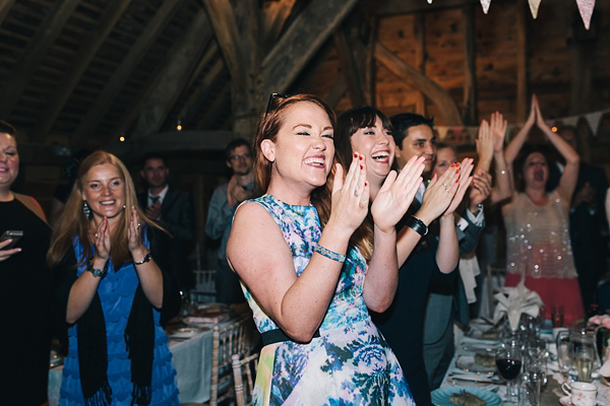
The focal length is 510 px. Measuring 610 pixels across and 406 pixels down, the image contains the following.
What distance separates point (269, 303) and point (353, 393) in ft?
0.94

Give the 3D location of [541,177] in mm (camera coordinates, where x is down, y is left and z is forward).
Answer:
(-176, -1602, 3465)

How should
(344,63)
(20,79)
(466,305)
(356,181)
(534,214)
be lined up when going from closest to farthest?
(356,181), (466,305), (534,214), (20,79), (344,63)

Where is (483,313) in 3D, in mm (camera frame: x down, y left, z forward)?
(876, -1416, 4059)

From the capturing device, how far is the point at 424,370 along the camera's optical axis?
5.46 ft

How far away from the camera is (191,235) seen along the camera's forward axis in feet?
13.3

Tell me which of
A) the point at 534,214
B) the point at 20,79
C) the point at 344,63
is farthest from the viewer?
the point at 344,63

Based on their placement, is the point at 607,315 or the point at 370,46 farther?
the point at 370,46

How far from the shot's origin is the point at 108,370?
2039 mm

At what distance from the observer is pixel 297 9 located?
614 centimetres

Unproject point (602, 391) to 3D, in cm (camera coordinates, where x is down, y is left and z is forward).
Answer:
(63, -100, 171)

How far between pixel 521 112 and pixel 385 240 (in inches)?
230

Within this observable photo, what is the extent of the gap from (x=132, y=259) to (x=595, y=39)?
5971 millimetres

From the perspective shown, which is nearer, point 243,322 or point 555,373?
point 555,373

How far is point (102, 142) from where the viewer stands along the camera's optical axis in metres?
6.65

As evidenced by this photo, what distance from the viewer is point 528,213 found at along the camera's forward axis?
3.47 metres

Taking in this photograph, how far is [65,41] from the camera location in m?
5.03

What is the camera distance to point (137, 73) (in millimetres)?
6066

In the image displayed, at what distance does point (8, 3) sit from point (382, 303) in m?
3.74

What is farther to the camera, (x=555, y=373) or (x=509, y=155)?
(x=509, y=155)

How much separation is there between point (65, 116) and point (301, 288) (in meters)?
5.63

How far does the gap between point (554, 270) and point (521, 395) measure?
1.98m

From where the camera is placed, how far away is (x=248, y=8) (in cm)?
411
